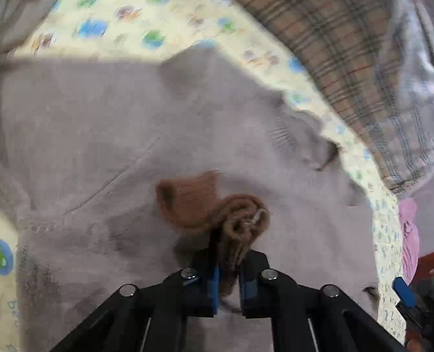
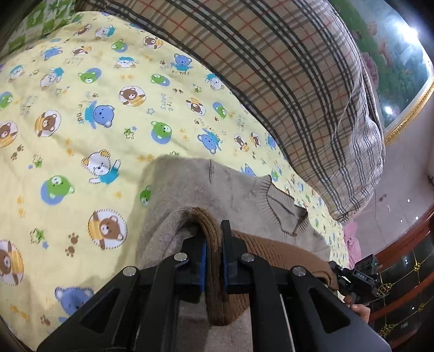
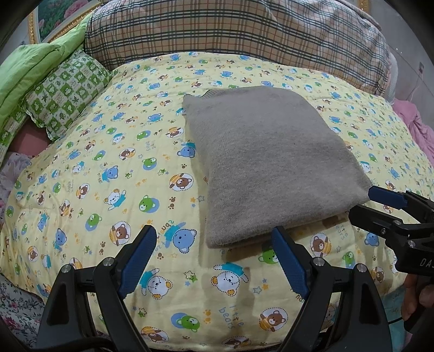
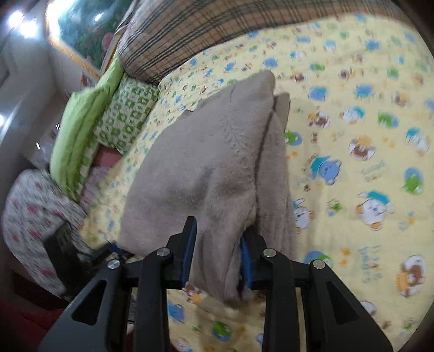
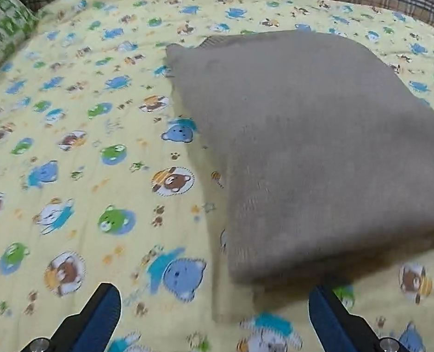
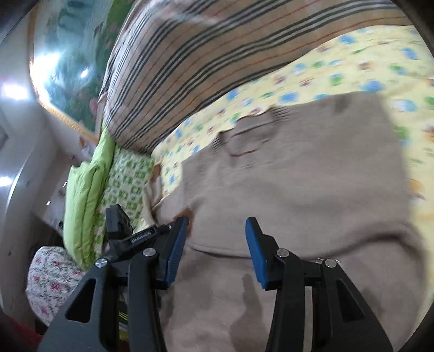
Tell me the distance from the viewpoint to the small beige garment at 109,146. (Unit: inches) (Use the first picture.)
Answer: 5.2 inches
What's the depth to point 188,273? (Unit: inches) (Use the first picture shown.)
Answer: 3.1 inches
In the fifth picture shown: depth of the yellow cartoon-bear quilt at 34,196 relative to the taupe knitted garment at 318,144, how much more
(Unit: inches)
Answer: 1.8 inches
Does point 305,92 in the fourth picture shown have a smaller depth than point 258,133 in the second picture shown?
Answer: yes
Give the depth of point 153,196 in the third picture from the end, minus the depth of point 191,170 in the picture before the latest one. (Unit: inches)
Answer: -1.8 inches
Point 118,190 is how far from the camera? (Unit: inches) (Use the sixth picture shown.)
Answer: 24.2 inches
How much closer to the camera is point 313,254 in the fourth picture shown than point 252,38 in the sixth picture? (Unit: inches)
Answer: 5.7 inches
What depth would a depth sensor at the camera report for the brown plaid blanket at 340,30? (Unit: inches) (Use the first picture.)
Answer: 9.5 inches
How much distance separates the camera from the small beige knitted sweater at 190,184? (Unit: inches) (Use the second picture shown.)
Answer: 6.3 inches
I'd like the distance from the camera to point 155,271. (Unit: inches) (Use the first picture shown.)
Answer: 4.6 inches
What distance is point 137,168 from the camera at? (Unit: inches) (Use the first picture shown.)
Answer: 5.4 inches
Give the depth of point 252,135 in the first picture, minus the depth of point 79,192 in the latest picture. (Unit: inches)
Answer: -14.1 inches
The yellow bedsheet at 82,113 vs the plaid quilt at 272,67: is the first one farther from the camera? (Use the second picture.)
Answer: no
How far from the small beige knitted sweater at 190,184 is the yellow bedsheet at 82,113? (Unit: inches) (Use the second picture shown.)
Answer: 5.4 inches
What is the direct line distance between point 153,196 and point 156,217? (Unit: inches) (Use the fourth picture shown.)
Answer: 1.0 inches
